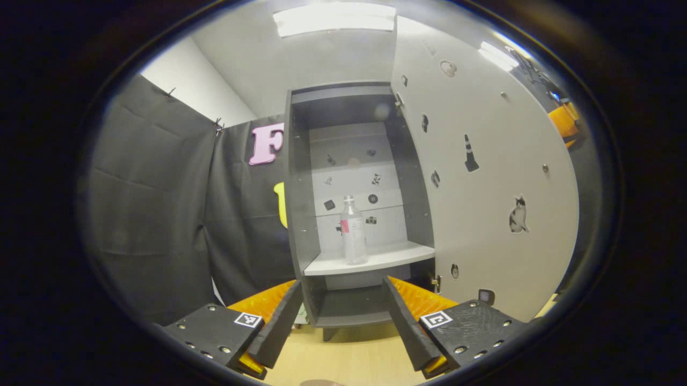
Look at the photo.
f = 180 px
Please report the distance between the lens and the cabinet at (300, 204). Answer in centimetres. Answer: 48.5
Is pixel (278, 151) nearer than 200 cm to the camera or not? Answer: yes
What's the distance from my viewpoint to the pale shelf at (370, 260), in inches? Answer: 17.3
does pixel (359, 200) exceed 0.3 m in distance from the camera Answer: yes
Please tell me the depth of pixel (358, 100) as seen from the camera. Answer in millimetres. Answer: 529
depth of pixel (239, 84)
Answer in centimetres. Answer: 157.6
